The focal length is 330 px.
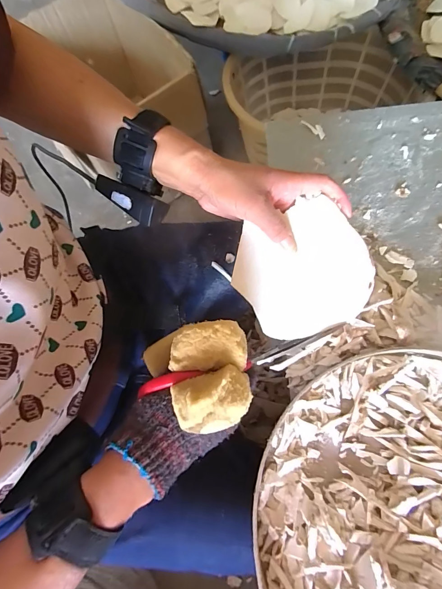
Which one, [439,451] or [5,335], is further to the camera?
[439,451]

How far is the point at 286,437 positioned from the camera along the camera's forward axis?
0.33m

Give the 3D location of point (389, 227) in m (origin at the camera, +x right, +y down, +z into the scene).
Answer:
(0.218, -0.087, 0.403)

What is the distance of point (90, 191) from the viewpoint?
869mm

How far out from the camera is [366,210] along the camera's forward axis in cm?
41.6

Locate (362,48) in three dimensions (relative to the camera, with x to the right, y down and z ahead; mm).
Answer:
(443, -771, 947)

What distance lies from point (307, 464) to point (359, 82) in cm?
117.1

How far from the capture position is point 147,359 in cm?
31.8

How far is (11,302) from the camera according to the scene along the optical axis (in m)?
0.19

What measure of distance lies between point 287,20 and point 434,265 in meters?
0.88

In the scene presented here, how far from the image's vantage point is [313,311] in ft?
0.99

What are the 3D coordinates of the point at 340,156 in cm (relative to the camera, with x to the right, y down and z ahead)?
(17.5, -20.0, 45.1)

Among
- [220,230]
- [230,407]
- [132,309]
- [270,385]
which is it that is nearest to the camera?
[230,407]

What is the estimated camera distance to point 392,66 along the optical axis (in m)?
0.93

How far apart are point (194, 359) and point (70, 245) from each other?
156mm

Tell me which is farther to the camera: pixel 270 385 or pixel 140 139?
pixel 270 385

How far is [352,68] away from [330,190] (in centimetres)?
100.6

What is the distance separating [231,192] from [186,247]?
0.19 metres

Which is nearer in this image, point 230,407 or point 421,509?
point 230,407

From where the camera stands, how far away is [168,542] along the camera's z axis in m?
0.34

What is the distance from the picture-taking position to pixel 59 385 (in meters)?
0.24

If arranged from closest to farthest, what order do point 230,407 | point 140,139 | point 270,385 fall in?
1. point 230,407
2. point 140,139
3. point 270,385

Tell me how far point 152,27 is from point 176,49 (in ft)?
0.46
